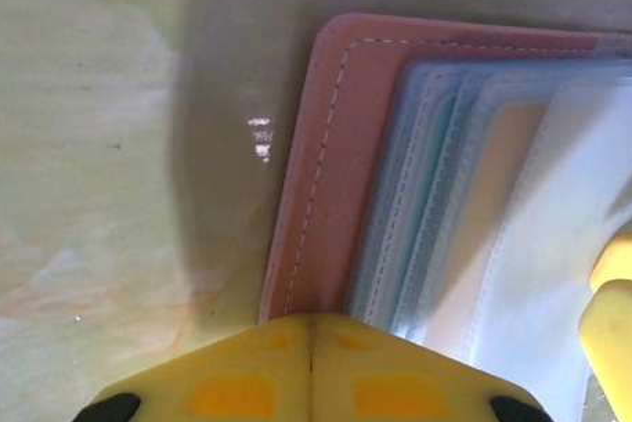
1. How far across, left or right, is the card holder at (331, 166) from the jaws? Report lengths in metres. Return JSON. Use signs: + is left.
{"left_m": -0.003}
